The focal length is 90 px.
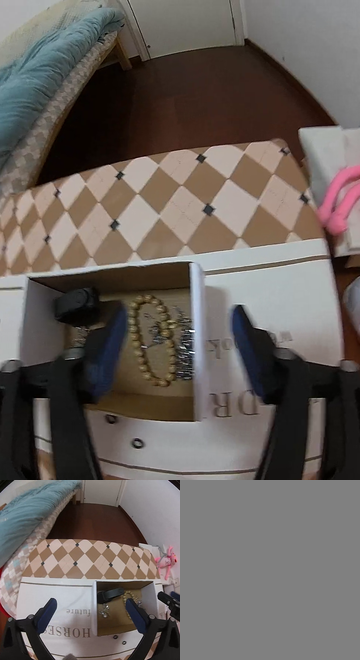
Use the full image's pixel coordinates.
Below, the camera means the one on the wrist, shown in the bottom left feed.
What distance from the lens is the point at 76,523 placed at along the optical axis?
3.622ft

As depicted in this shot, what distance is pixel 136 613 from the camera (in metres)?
0.075

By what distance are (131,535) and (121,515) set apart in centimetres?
64.7

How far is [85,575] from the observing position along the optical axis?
0.862ft

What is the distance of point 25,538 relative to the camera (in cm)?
27.9

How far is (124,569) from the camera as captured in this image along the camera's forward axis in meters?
0.285

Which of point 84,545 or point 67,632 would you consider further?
point 84,545

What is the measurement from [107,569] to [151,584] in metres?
0.151

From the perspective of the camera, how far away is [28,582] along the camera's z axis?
23.2cm

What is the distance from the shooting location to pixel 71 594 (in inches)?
9.16

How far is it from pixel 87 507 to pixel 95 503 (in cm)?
40.8

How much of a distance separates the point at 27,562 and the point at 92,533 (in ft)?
3.033

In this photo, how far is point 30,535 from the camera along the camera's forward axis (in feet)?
1.029

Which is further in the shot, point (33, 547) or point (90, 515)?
point (90, 515)

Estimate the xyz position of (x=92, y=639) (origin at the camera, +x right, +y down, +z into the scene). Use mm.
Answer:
(7, 189, 176)

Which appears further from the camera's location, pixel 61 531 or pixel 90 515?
pixel 90 515

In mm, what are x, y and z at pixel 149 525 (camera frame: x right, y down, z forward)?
(799, -618, 817)
